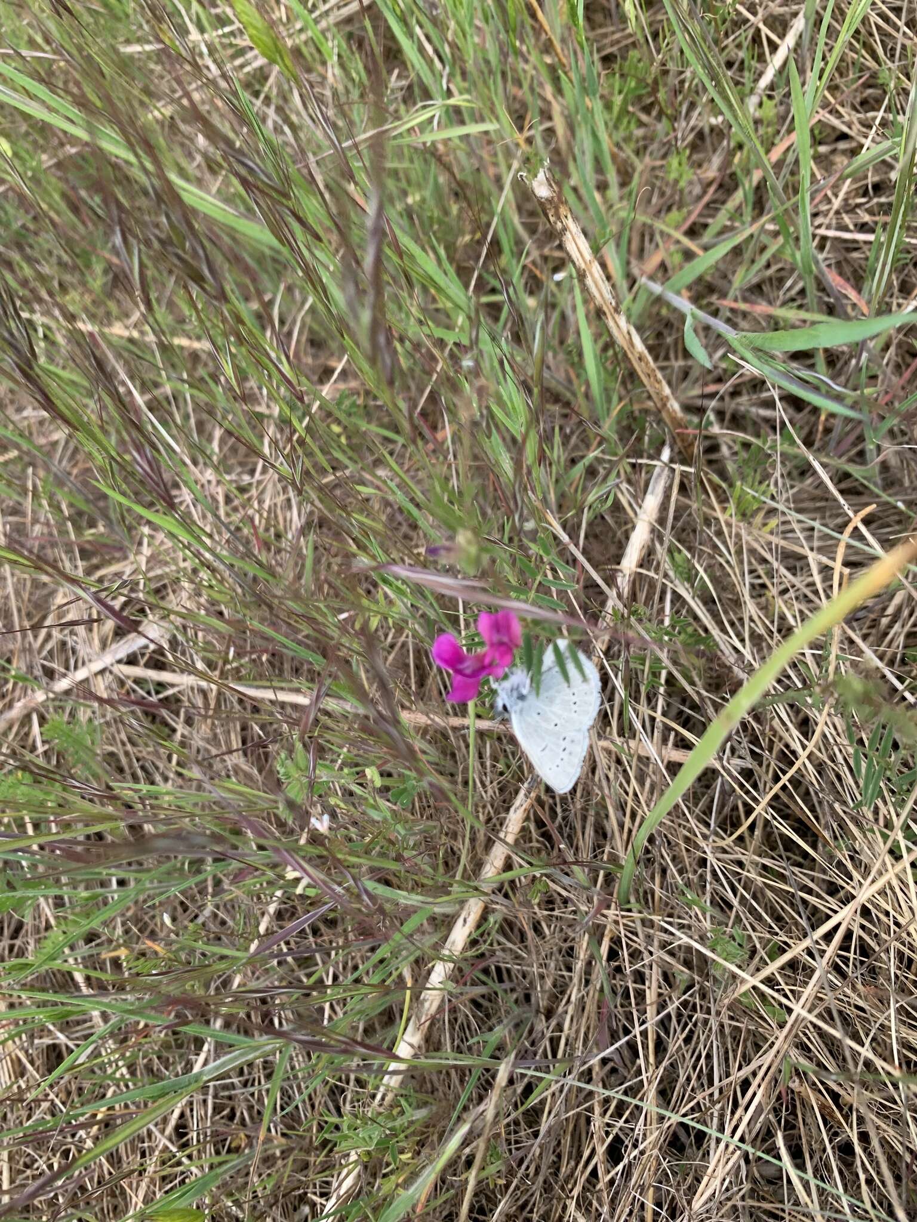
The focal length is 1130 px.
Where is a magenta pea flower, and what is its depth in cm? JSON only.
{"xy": [483, 661], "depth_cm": 13.6}
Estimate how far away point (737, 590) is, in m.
0.18
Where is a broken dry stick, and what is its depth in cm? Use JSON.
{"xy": [610, 307], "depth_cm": 17.8}
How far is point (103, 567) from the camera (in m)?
0.24
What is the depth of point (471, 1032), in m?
0.18
